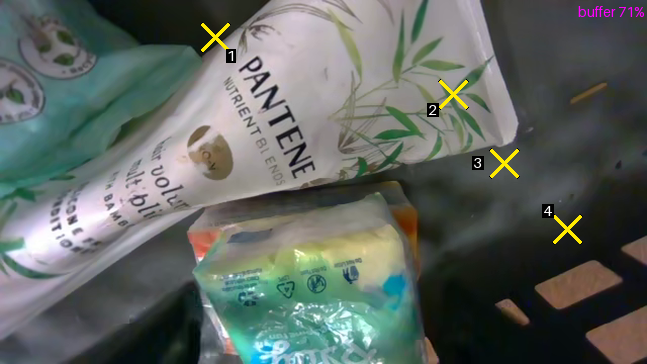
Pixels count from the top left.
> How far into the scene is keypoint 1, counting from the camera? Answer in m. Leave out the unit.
0.106
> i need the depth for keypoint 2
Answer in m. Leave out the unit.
0.090
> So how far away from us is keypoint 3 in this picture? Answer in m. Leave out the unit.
0.127
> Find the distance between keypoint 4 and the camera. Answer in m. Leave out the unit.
0.137
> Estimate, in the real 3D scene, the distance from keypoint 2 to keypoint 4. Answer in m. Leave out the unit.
0.093
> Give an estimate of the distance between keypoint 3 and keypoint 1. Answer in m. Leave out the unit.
0.115
